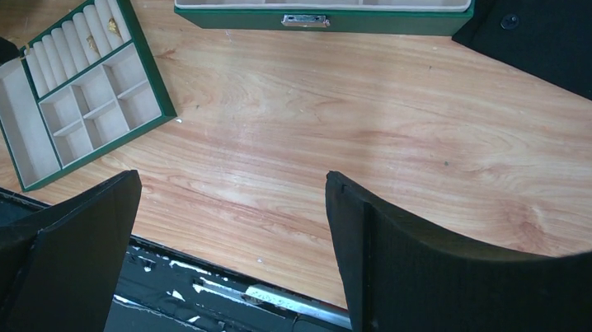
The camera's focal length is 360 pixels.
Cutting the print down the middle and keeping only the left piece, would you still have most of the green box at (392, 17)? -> No
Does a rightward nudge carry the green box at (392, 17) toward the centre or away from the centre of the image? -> Away from the centre
